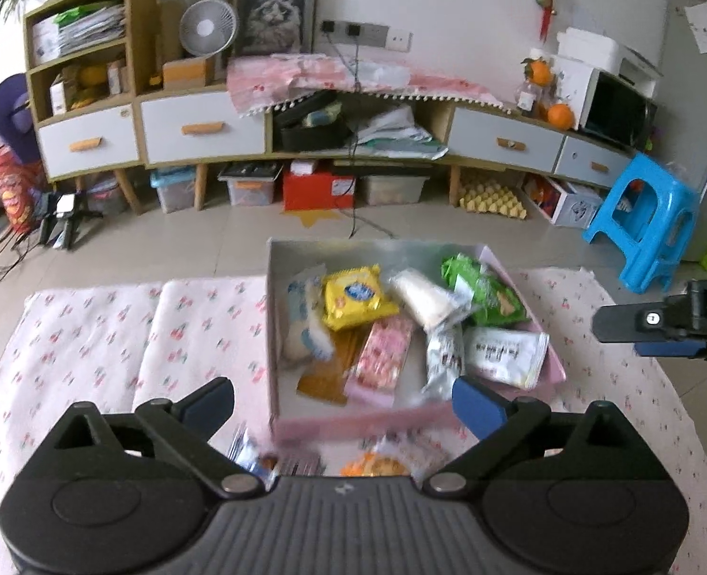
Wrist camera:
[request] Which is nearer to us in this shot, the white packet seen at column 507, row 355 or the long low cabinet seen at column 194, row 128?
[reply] The white packet, it seems.
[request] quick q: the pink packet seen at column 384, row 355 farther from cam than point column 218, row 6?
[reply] No.
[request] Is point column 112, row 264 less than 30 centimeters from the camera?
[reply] No.
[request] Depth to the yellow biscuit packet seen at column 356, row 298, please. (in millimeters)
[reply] Roughly 266 millimeters from the viewpoint.
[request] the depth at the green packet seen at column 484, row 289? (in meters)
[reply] Close to 0.276 meters.
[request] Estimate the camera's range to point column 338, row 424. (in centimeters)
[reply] Somewhere near 19.6 centimeters.
